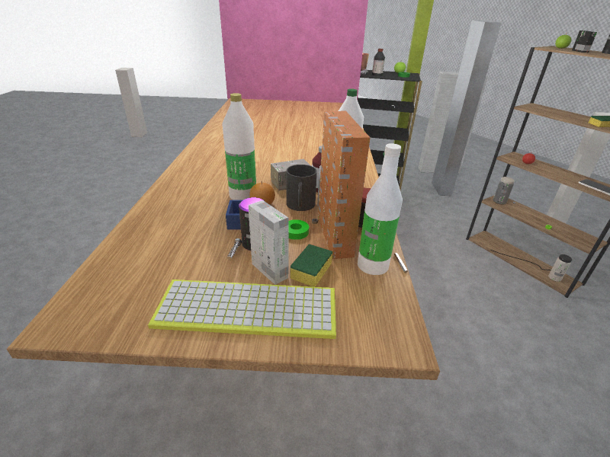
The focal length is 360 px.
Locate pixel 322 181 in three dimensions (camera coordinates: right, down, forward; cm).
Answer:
(4.6, -12.5, 94.7)

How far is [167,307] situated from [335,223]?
40.1cm

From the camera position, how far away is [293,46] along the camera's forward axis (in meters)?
2.016

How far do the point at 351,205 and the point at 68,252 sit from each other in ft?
6.554

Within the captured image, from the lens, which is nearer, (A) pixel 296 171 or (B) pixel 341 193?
(B) pixel 341 193

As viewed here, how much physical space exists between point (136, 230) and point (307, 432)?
36.23 inches

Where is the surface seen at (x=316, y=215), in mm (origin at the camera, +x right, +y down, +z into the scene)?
(33, -37, 1053)

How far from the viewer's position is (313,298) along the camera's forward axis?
74.8 cm

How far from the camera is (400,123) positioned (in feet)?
8.372

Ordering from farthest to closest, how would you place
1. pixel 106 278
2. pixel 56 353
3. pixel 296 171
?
pixel 296 171 → pixel 106 278 → pixel 56 353

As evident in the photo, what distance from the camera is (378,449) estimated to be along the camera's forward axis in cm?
124.0

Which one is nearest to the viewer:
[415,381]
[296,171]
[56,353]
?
[56,353]

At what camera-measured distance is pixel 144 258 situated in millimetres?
863

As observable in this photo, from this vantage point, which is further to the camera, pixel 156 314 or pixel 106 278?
pixel 106 278

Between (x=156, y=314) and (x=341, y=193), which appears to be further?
(x=341, y=193)

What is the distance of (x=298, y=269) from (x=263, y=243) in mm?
97

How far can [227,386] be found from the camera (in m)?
1.420

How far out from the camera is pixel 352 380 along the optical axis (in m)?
1.459

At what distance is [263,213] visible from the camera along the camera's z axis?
738 millimetres

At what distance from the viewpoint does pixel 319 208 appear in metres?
1.001

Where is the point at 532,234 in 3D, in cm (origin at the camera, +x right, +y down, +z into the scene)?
(154.5, 3.9, 241.8)

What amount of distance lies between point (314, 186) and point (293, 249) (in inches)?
9.24

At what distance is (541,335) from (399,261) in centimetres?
127.8
